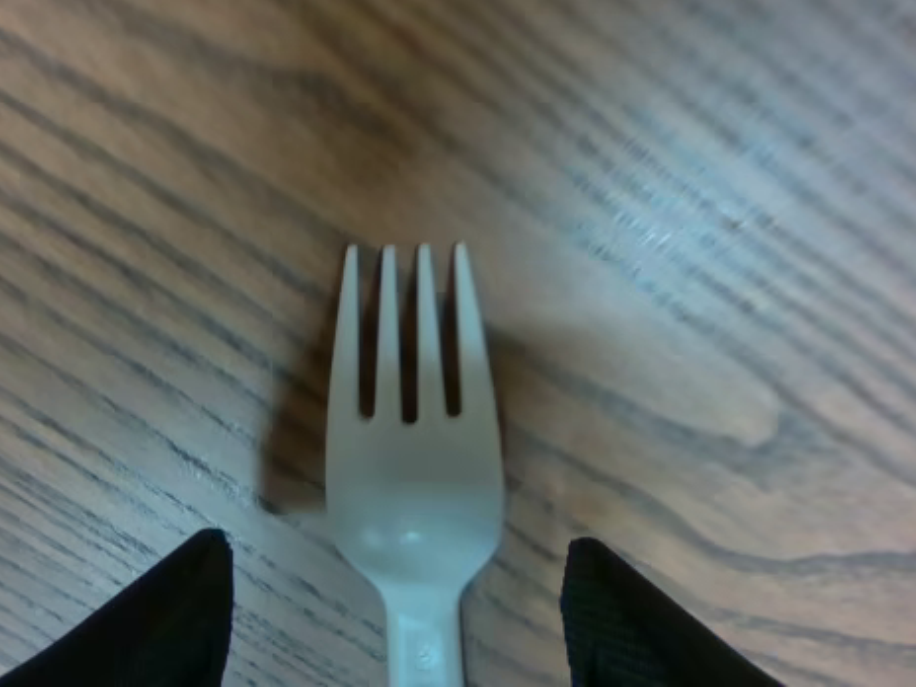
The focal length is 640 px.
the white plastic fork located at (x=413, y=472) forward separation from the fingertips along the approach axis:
0.3 inches
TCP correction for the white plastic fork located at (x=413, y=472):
Right: 0.1 inches / up: 0.4 inches
